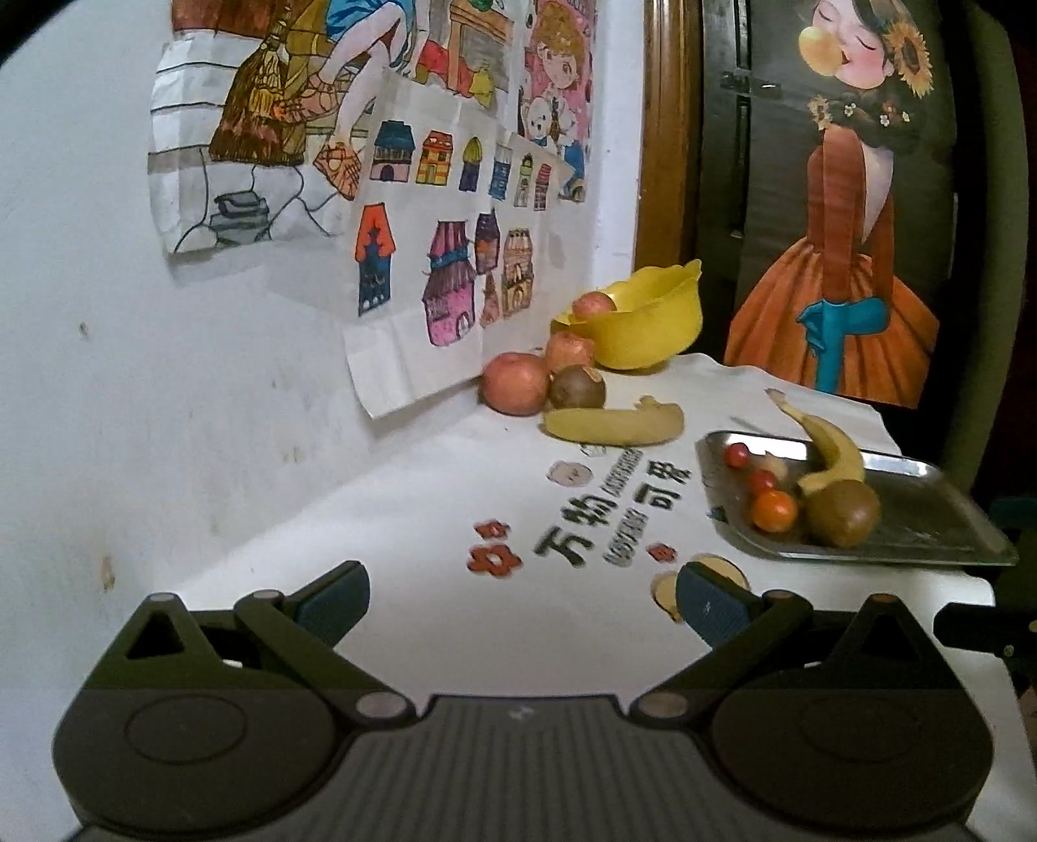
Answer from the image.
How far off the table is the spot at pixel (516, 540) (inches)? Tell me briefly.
Its height is 0.0 in.

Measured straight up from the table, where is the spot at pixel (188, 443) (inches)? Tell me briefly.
Its height is 3.0 in.

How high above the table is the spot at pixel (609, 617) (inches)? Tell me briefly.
Its height is 0.0 in.

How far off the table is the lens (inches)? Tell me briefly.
The camera is at 7.1 in.

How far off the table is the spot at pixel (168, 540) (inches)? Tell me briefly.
It's 1.2 in up.

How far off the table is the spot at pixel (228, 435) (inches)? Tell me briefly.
Its height is 2.7 in.

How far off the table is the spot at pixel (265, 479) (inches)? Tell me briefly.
Its height is 1.3 in.

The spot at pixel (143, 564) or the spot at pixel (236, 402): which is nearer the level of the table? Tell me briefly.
The spot at pixel (143, 564) is lower.

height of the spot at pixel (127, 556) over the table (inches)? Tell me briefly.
Its height is 1.3 in.

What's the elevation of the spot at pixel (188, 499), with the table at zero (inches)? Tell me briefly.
Its height is 1.8 in.

